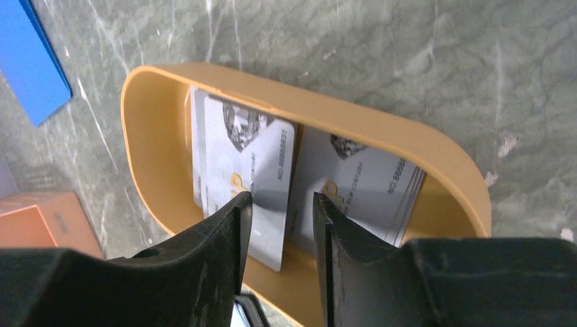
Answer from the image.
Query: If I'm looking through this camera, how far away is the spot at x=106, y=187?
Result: 33.2cm
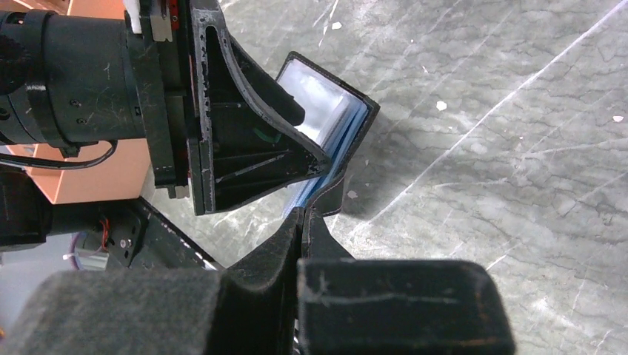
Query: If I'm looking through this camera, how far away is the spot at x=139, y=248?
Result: 39.2cm
